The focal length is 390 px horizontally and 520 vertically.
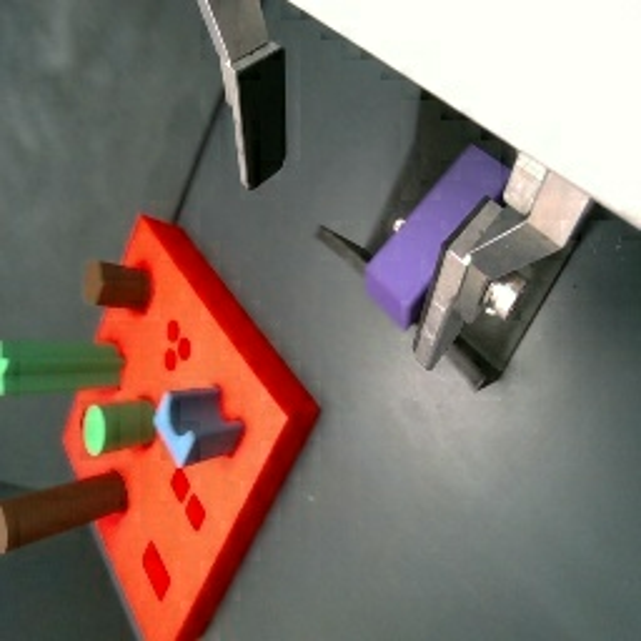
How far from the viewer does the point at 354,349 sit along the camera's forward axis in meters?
0.317

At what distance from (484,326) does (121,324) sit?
340 mm

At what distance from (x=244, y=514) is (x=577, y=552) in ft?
0.758

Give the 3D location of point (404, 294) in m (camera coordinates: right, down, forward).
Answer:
(0.050, -0.012, 0.214)

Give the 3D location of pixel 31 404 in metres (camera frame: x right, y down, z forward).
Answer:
(-0.338, 0.073, 0.466)

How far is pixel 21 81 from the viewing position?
0.363m

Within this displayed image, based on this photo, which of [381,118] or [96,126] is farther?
[96,126]

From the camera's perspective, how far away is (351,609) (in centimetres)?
30.8

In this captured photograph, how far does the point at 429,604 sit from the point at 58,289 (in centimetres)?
43.4

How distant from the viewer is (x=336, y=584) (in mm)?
316

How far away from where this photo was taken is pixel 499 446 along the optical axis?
0.847ft

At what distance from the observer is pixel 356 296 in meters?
0.317

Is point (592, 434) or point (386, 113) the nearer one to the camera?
point (592, 434)

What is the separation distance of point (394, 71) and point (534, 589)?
29.2cm

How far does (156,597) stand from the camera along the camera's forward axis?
0.355 metres

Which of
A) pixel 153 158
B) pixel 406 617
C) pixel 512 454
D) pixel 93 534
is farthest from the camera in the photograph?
pixel 93 534

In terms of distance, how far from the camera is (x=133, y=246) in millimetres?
392

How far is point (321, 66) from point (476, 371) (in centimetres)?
24.7

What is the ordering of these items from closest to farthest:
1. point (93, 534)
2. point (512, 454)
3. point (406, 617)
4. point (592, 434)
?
point (592, 434) → point (512, 454) → point (406, 617) → point (93, 534)

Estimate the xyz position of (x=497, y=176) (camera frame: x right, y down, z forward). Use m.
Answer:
(0.112, -0.067, 0.238)

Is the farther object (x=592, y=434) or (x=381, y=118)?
(x=381, y=118)

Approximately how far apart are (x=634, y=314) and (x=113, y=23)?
44.6 centimetres

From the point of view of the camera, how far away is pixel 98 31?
36.1 centimetres
